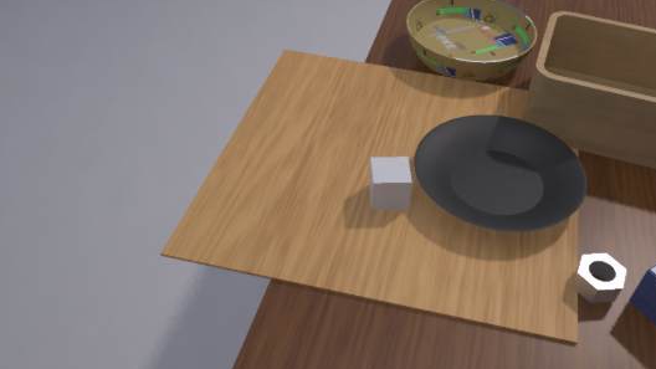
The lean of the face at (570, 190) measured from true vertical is 64°.
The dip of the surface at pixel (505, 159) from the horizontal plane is 0°.
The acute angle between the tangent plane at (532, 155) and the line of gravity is 62°.
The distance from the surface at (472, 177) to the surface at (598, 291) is 147 millimeters.
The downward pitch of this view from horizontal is 44°.
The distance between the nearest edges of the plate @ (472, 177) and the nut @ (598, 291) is 32 millimeters.
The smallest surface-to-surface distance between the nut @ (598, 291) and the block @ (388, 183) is 139 millimeters.
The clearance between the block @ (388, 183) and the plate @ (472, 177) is 6 millimeters.
